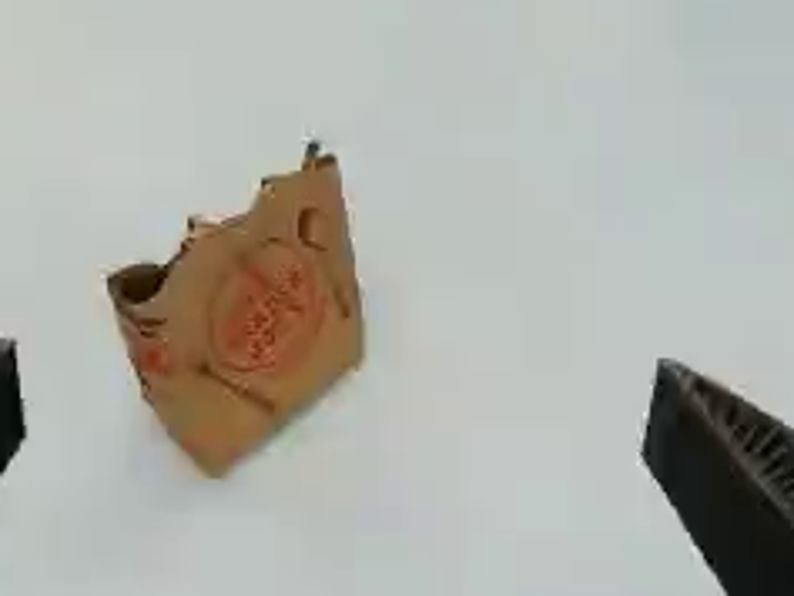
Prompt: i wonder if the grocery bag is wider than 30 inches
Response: no

